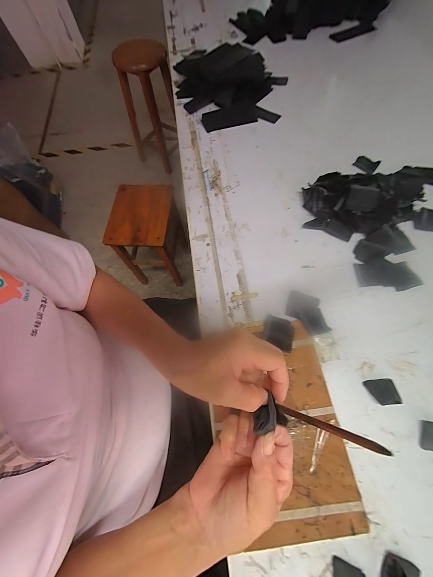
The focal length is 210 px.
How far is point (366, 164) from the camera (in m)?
0.51
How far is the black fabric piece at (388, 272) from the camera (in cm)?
39.7
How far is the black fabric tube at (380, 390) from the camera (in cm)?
31.7
